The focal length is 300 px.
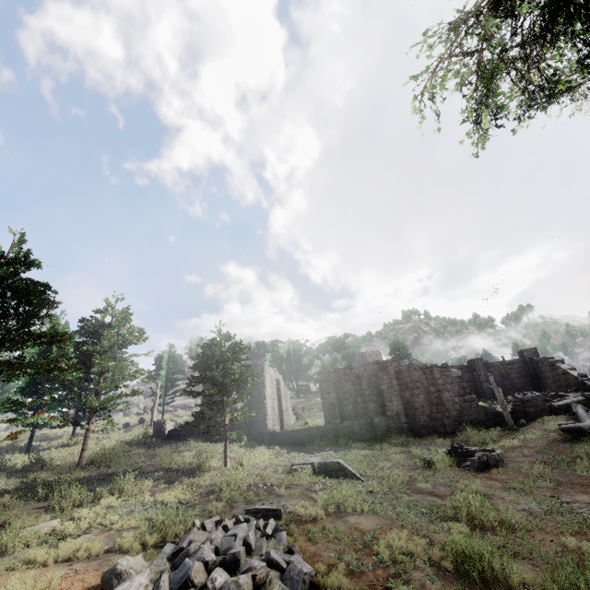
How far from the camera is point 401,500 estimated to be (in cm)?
1101

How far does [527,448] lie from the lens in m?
15.9

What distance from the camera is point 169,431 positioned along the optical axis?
2648 centimetres

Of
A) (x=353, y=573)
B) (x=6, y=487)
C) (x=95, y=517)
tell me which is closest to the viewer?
(x=353, y=573)

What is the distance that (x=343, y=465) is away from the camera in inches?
563

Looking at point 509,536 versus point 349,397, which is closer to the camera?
point 509,536

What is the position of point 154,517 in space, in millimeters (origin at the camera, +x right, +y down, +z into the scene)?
(-4498, 7122, 9438)

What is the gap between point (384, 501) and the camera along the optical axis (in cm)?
1096

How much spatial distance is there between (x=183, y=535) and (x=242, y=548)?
3.38 meters

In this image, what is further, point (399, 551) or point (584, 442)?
point (584, 442)

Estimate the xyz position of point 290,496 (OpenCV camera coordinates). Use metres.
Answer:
(-0.15, 7.48, 10.95)

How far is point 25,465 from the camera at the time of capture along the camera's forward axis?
20516 mm

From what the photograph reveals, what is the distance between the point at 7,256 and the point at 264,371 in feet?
61.5

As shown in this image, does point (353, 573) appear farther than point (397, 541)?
No

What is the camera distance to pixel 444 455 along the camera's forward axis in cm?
1527

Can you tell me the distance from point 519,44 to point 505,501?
13.6 m

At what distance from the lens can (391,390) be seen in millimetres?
23547

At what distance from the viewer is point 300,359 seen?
65.9 m

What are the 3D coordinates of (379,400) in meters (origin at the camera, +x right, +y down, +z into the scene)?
(6.83, 8.55, 23.89)

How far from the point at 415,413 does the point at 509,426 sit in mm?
5989

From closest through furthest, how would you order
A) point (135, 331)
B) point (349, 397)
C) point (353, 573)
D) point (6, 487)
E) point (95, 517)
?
point (353, 573)
point (95, 517)
point (6, 487)
point (135, 331)
point (349, 397)

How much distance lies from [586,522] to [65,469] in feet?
78.1

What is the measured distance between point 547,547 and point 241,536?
7857mm
